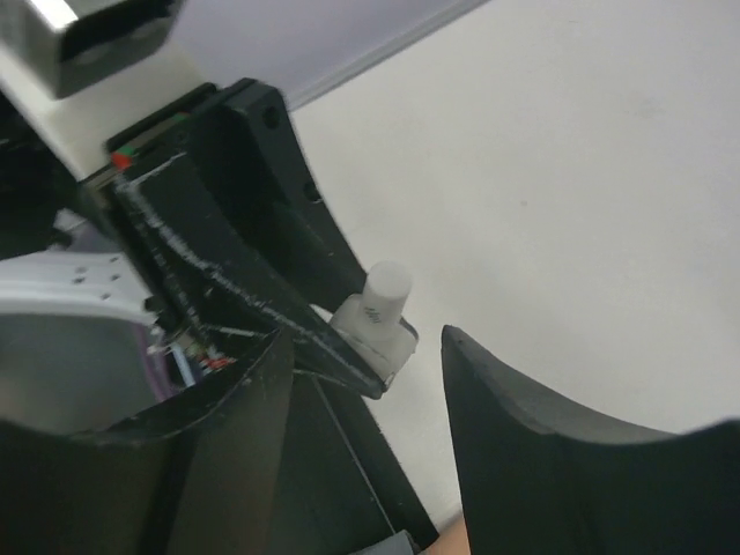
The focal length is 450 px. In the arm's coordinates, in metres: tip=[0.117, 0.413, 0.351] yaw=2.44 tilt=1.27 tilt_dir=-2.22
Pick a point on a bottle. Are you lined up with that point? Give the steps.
Bottle: pixel (376, 323)
Where the gripper would land, going straight down: (382, 359)
Error right in the picture: about 0.000 m
Error up in the picture: about 0.011 m
Picture right, in the arm's axes = (cos(yaw), sin(yaw)) = (cos(2.44), sin(2.44)) = (-0.764, 0.645)
Picture up, in the arm's axes = (-sin(yaw), cos(yaw)) = (-0.645, -0.764)
Move = error right * picture right + error up * picture up = 0.000 * (-0.764, 0.645) + 0.011 * (-0.645, -0.764) = (-0.007, -0.008) m
Goal = tip + move = (0.117, 0.413) + (-0.007, -0.008) = (0.110, 0.405) m
Length of the move = sqrt((-0.007)^2 + (-0.008)^2) = 0.011 m
Lined up (within 0.02 m)? 0.011 < 0.02, so yes
